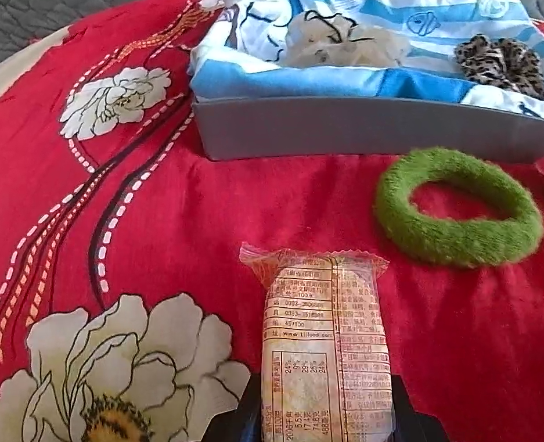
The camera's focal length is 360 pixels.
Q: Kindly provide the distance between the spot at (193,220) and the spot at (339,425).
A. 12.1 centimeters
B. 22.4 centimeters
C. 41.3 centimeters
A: A. 12.1 centimeters
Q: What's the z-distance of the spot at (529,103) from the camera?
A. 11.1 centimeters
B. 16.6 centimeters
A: B. 16.6 centimeters
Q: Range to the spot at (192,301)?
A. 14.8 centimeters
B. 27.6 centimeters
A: A. 14.8 centimeters
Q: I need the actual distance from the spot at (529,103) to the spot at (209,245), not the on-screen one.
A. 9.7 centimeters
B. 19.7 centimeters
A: B. 19.7 centimeters
